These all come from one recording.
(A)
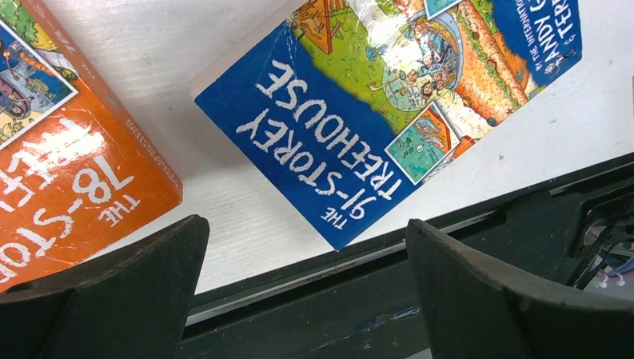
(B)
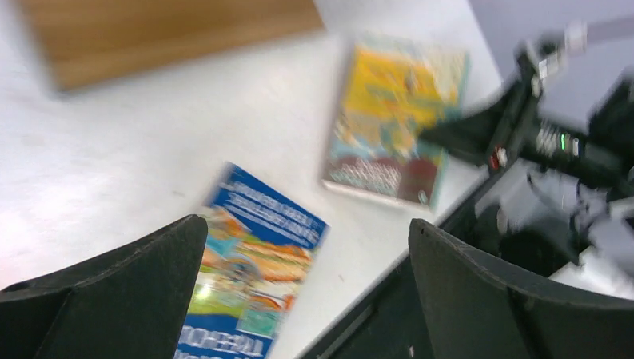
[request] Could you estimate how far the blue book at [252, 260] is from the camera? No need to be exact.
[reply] 345 mm.
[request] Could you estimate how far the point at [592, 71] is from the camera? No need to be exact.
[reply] 554 mm.
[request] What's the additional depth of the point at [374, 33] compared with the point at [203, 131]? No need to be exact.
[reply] 127 mm.
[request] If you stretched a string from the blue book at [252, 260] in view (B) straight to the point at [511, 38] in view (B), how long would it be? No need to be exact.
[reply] 586 mm.
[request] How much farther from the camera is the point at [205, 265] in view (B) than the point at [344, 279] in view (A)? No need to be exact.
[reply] 51 mm.
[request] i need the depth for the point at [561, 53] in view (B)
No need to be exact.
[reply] 375 mm.
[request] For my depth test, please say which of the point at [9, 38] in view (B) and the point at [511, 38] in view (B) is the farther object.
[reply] The point at [511, 38] in view (B).
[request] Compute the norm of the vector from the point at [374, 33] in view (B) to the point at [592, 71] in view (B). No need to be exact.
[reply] 370 mm.
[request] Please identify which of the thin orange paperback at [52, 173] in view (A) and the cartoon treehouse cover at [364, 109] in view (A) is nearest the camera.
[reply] The thin orange paperback.
